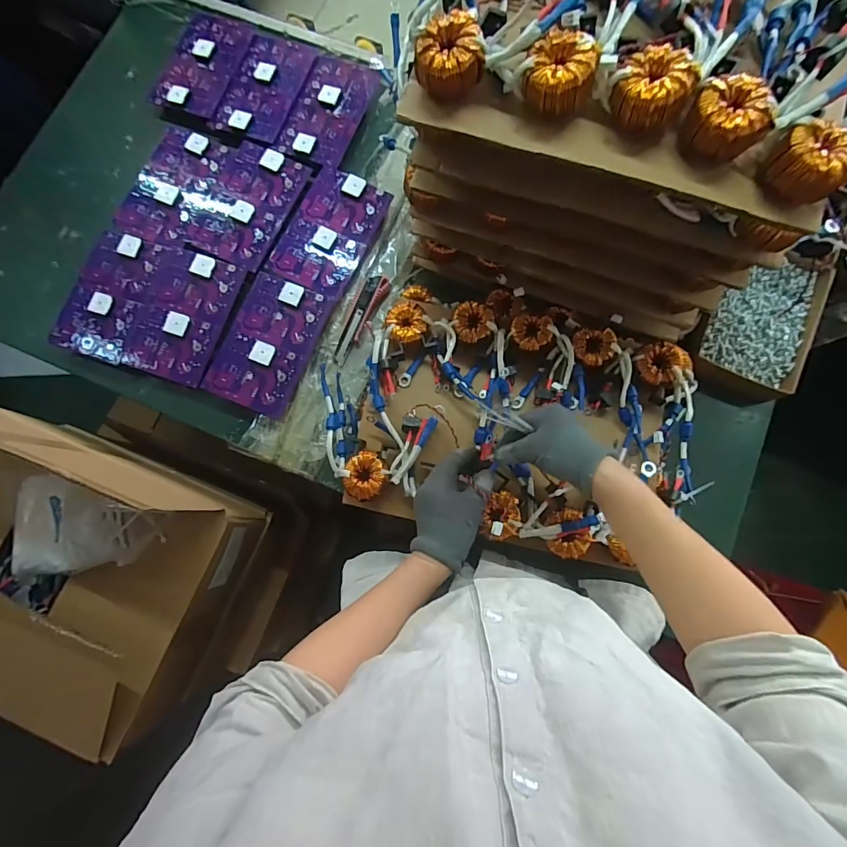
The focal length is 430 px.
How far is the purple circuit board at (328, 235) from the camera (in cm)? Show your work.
Opposite edges: (364, 179), (301, 286)
Physical size ≈ 19.2 cm
Apparent size = √((364 − 301)² + (286 − 179)²) = 124 px
Distance = focal length × physical size / apparent size = 430 × 19.2 / 124 = 66.6 cm
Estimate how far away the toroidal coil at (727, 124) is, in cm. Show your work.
Opposite edges: (681, 125), (774, 125)
Physical size ≈ 8.0 cm
Apparent size = 774 − 681 = 93 px
Distance = focal length × physical size / apparent size = 430 × 8.0 / 93 = 37.0 cm
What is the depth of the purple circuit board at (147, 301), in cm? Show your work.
Opposite edges: (76, 282), (220, 337)
Physical size ≈ 23.4 cm
Apparent size = √((220 − 76)² + (337 − 282)²) = 154 px
Distance = focal length × physical size / apparent size = 430 × 23.4 / 154 = 65.3 cm
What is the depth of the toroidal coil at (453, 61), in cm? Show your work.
Opposite edges: (455, 8), (455, 102)
Physical size ≈ 8.4 cm
Apparent size = 102 − 8 = 94 px
Distance = focal length × physical size / apparent size = 430 × 8.4 / 94 = 38.4 cm
